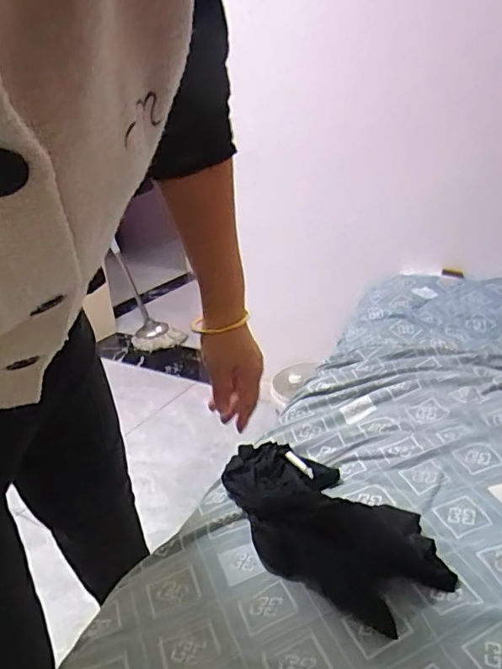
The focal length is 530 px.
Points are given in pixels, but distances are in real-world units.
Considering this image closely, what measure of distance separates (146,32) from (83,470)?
612 mm

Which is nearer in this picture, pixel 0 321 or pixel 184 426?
pixel 0 321

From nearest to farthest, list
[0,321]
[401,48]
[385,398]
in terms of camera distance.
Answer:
[0,321] → [385,398] → [401,48]

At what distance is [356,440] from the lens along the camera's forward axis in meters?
0.856

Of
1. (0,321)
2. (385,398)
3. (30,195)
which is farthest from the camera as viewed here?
(385,398)

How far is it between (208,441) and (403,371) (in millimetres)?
900

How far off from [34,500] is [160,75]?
2.047ft

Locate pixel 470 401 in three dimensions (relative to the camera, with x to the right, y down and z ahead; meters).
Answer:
(0.382, 0.117, 0.919)

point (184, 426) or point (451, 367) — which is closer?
point (451, 367)

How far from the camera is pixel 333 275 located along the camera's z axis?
1659 mm

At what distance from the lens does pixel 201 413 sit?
1.874 metres

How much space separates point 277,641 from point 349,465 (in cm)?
29.8

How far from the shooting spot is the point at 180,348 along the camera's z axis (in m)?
2.495

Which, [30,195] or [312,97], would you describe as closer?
[30,195]

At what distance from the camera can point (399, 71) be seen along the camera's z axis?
1.569 metres

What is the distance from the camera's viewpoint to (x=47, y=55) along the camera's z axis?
0.192 metres

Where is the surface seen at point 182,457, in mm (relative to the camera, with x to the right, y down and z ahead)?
(-218, 389, 1676)

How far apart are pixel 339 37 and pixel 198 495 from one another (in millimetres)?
1464

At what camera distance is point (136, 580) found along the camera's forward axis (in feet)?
2.140

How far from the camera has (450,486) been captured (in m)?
0.730

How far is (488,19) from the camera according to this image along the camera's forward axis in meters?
1.331

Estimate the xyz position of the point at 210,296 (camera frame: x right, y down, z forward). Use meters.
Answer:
(-0.041, -0.039, 0.533)

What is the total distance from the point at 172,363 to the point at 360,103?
1.285 meters
